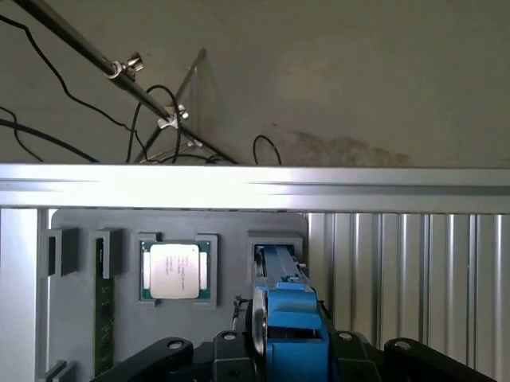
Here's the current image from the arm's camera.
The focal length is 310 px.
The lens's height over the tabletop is 26.0 cm.
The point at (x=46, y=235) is 2.5 cm above the tabletop.
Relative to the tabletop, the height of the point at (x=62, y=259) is 2.1 cm.
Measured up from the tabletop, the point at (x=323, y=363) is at 16.7 cm.
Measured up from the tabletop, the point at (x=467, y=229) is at 0.0 cm.
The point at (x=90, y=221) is 0.0 cm above the tabletop.
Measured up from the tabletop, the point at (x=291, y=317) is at 16.4 cm.
